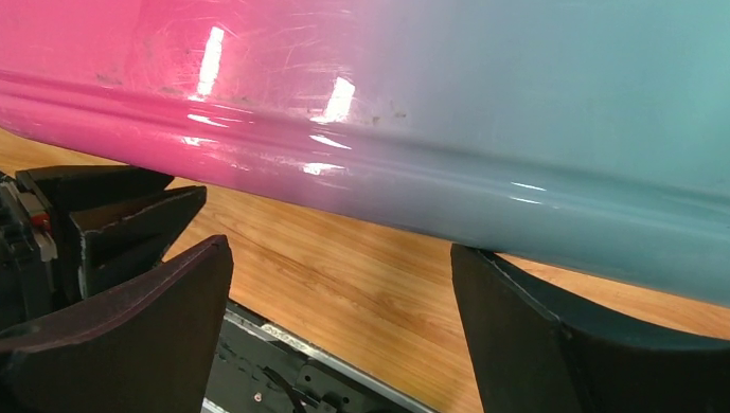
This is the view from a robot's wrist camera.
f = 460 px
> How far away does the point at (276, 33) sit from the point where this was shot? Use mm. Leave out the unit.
130
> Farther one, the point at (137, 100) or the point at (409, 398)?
point at (409, 398)
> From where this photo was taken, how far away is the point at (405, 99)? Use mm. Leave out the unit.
122
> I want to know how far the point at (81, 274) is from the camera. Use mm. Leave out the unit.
225
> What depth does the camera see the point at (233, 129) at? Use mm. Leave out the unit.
141
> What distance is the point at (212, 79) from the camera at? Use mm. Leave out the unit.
140
